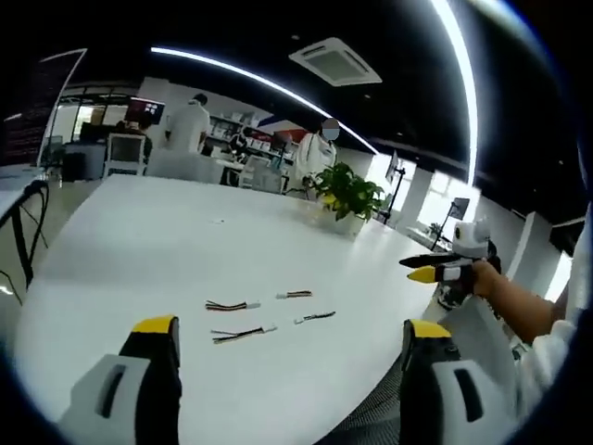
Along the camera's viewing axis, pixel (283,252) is 21.3 in out.
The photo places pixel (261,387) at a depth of 6.7 in.
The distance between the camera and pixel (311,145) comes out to 67.3 in.
